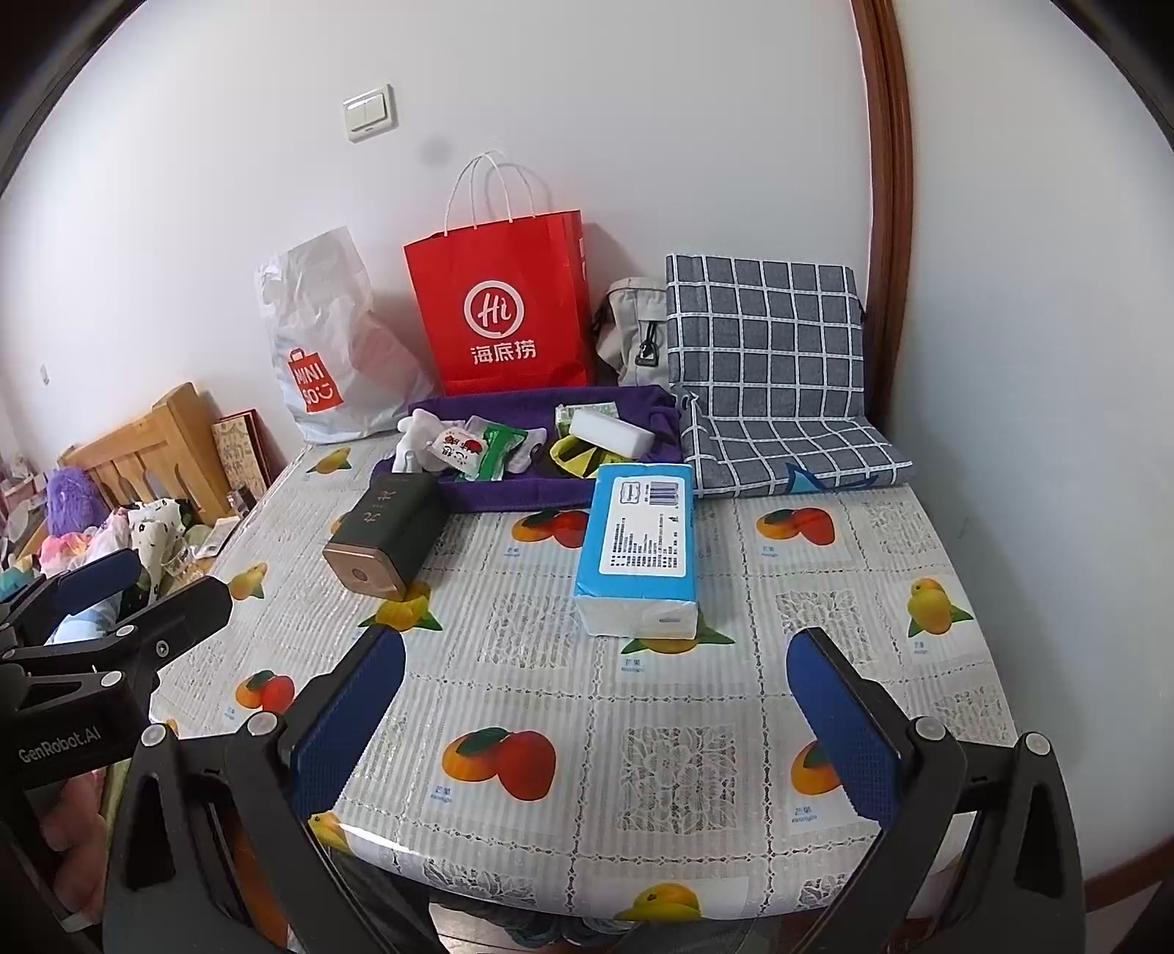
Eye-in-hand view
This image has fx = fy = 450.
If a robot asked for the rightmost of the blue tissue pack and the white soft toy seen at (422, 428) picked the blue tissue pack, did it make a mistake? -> no
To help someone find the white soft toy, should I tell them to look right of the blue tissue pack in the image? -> no
